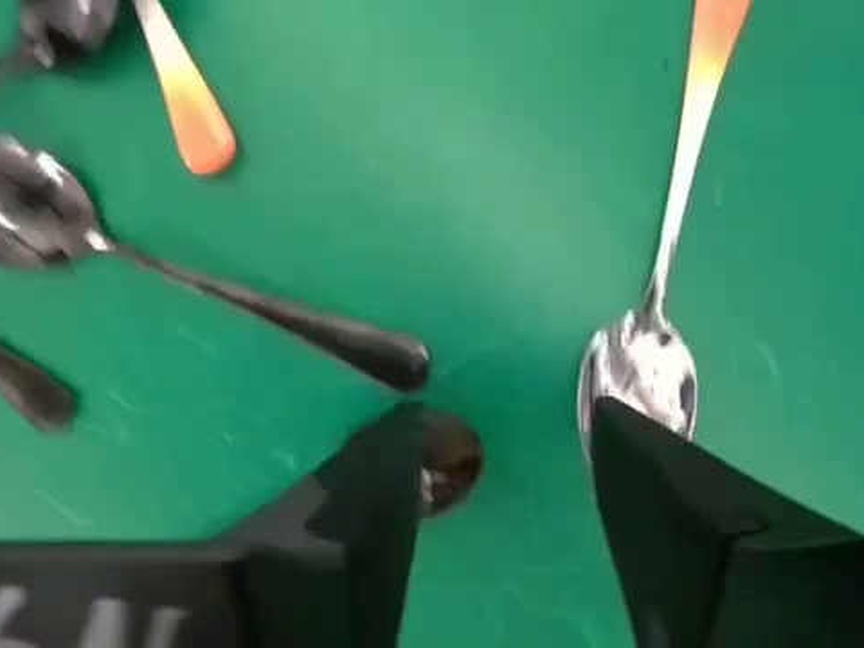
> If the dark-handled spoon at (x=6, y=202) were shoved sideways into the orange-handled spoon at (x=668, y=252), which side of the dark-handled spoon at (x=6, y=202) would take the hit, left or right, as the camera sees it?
right
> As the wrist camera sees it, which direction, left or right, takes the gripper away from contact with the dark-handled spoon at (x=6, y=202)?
right
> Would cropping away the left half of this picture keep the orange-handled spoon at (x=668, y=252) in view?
yes
